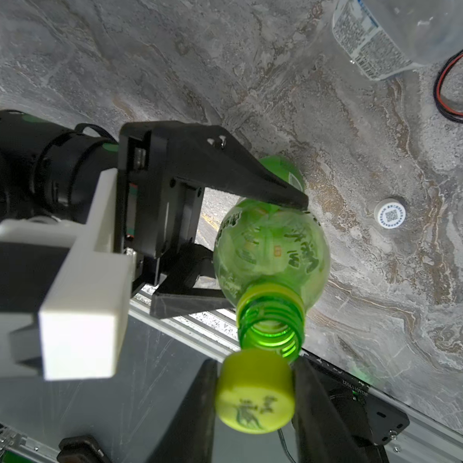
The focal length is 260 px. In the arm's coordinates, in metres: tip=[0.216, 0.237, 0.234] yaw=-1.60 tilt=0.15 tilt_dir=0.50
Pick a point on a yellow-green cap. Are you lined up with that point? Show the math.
Yellow-green cap: at (250, 408)
Spot straight below the gripper: (258, 374)
Error right in the picture ≈ -0.001 m
Error up in the picture ≈ 0.002 m
Picture right, in the arm's axes = (cos(yaw), sin(yaw)) = (cos(-1.60), sin(-1.60)) = (-0.029, -1.000)
Picture up, in the arm's axes = (-sin(yaw), cos(yaw)) = (1.000, -0.029)
Move = error right × picture right + error up × picture up = -0.001 × (-0.029, -1.000) + 0.002 × (1.000, -0.029) = (0.002, 0.001) m
Target = tip + move = (0.216, 0.237) + (0.002, 0.001) = (0.218, 0.238) m
Length of the move = √(0.002² + 0.001²) = 0.002 m
Lined up (within 0.02 m)? 0.002 < 0.02, so yes
